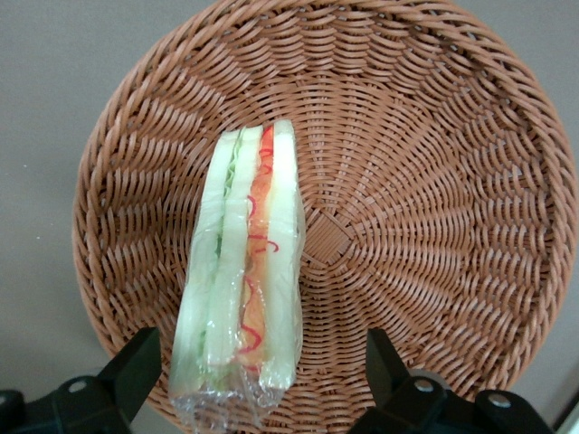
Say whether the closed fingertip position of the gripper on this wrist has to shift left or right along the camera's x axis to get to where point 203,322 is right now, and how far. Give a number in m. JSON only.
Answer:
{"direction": "left", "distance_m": 0.024}

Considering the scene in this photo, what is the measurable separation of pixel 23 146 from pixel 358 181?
8.97 inches

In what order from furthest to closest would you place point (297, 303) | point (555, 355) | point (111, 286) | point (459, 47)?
point (555, 355)
point (111, 286)
point (459, 47)
point (297, 303)

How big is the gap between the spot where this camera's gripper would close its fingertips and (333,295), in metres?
0.10

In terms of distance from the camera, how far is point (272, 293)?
151 mm

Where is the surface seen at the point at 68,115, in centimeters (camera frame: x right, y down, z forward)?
(-15.0, -7.1, 23.4)

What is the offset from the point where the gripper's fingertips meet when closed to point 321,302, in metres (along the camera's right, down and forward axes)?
(0.033, 0.005, 0.088)

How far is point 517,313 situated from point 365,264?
3.92 inches

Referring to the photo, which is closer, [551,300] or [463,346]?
[551,300]

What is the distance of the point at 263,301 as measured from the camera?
5.86 inches

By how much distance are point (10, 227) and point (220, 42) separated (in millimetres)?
197

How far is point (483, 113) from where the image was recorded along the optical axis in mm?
209

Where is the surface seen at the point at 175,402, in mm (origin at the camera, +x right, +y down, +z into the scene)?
(-45, 70, 135)

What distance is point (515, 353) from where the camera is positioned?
216 mm

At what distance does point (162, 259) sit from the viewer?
0.24m

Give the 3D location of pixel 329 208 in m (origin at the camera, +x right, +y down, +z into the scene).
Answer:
(0.026, -0.009, 0.238)

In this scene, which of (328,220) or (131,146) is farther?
(328,220)

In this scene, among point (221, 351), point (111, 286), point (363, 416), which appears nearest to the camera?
point (363, 416)

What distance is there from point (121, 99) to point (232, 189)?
76 millimetres

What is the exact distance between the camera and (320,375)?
262 mm

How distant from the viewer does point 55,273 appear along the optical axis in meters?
0.25

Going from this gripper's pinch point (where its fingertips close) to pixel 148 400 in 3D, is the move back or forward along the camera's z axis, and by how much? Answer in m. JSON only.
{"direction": "forward", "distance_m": 0.052}

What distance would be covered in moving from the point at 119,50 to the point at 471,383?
318 millimetres

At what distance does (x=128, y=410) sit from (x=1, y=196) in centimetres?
20.6

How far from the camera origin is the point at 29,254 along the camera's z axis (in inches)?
9.80

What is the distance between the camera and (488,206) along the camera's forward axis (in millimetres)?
236

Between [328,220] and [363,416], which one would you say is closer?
[363,416]
